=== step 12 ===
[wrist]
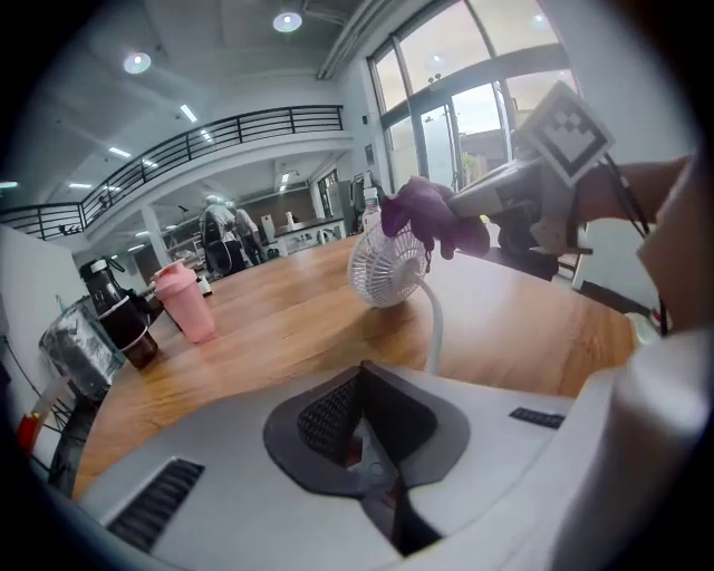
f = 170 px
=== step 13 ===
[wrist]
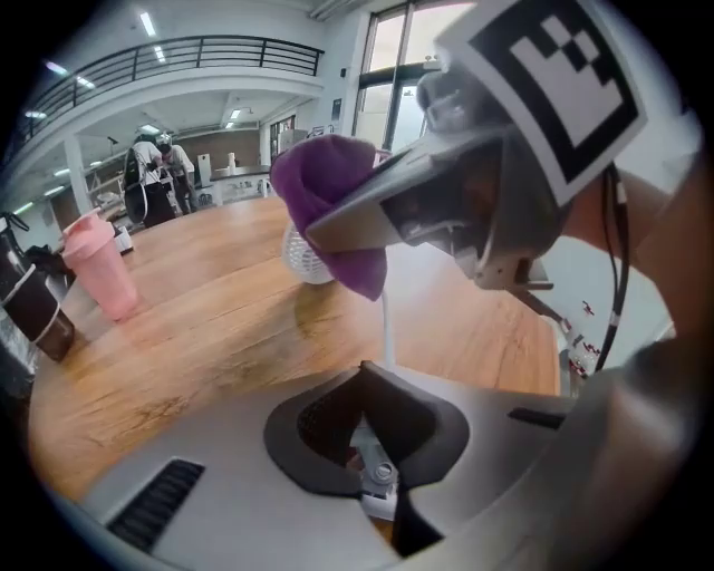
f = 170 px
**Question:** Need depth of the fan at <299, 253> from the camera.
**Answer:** 20.1 centimetres

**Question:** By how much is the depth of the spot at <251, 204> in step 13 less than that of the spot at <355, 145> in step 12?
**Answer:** 297.6 centimetres

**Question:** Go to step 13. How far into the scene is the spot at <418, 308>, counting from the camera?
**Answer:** 25.2 centimetres

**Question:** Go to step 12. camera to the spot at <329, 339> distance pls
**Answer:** 23.8 centimetres

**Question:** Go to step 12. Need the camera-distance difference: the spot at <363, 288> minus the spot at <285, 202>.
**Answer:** -436.7 centimetres

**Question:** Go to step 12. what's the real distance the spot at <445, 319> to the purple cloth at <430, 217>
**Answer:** 14.9 centimetres

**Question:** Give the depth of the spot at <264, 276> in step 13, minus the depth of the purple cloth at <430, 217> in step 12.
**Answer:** 7.7 centimetres

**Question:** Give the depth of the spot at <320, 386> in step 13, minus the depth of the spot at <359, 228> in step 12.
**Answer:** -405.2 centimetres

